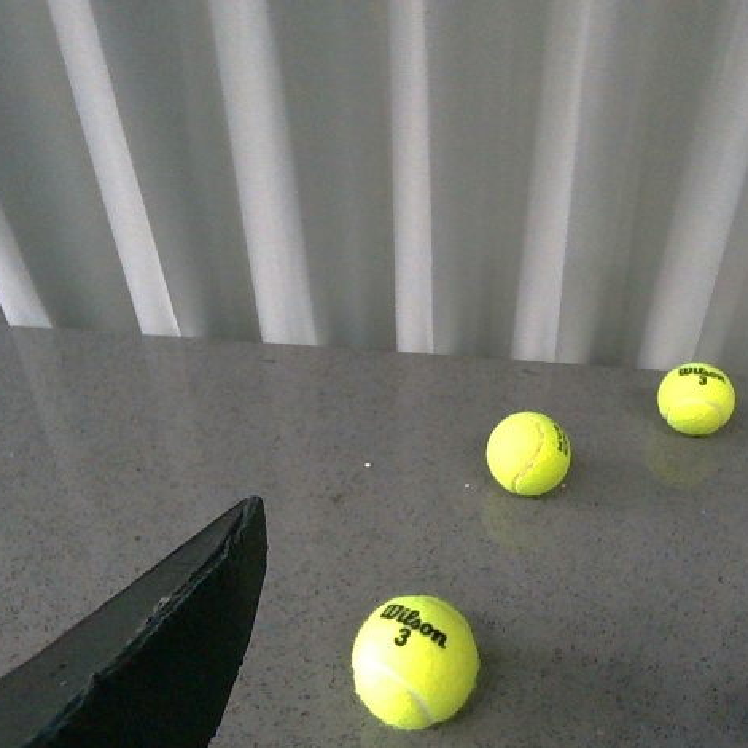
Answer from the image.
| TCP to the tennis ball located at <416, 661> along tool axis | 0.13 m |
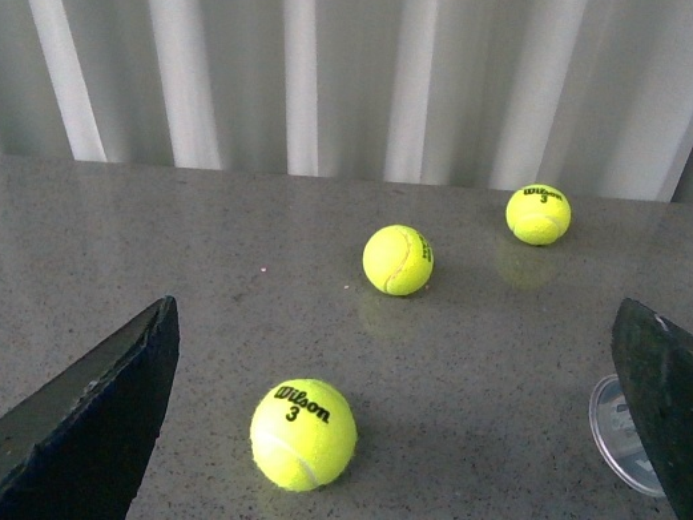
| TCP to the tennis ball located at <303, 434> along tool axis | 0.13 m |
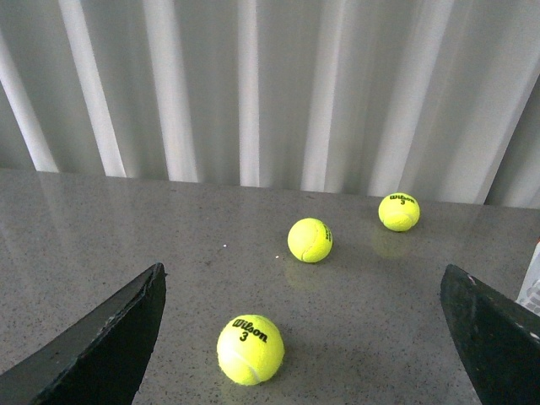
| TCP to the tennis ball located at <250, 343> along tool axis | 0.14 m |
